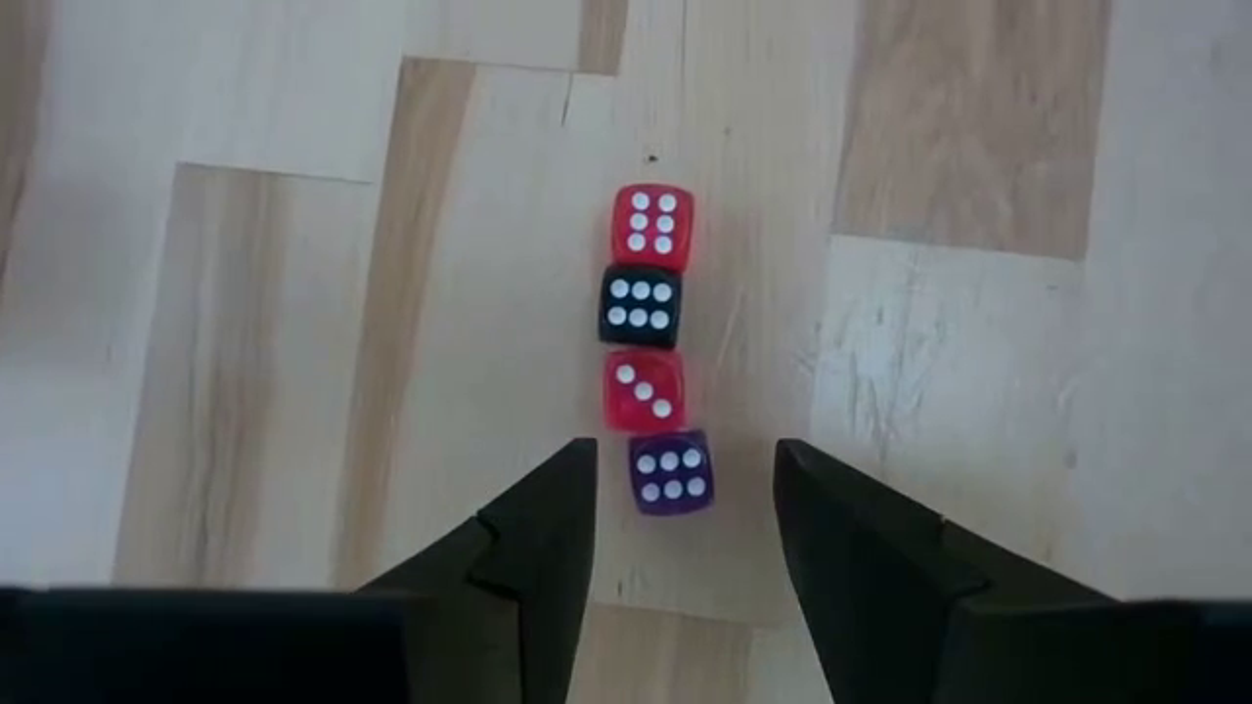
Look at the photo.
the tiny dice seen at (654, 206) width: 1.3 cm
the tiny purple die physical width: 1.3 cm
d(the tiny purple die seen at (671, 466), the tiny dice seen at (654, 206)): 4.4 cm
